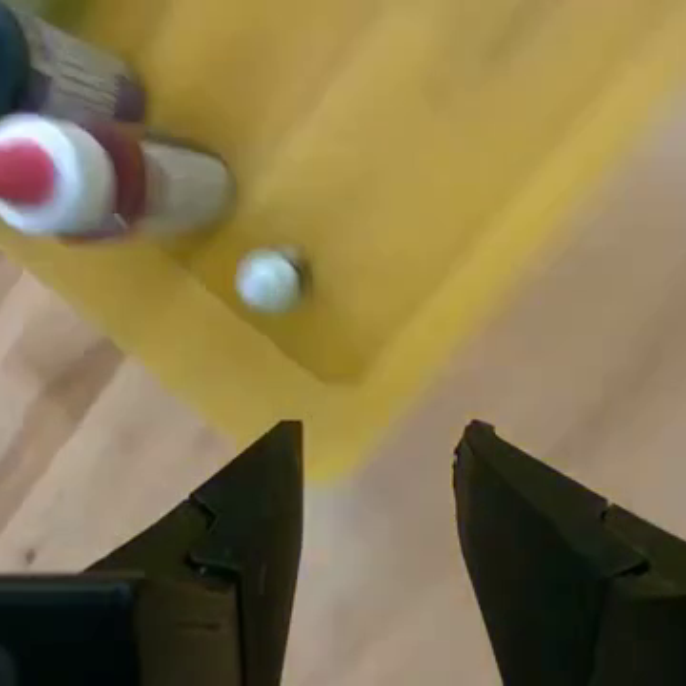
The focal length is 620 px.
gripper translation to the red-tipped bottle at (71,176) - 0.07 m left; 0.04 m up; 0.05 m forward.
